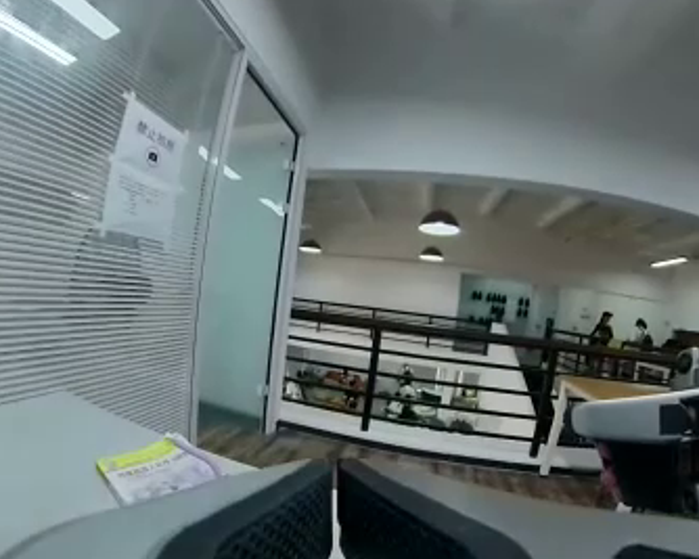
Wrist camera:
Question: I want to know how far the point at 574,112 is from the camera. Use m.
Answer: 2.11

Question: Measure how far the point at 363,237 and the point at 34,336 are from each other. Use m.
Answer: 4.27

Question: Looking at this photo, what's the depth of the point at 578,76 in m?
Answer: 2.11

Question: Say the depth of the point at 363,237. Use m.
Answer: 4.69

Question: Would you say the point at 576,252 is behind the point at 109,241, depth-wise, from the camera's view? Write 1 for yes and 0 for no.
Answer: 1

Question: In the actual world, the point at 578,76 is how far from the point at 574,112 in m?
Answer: 0.38

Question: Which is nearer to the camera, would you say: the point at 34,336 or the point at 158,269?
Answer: point at 34,336

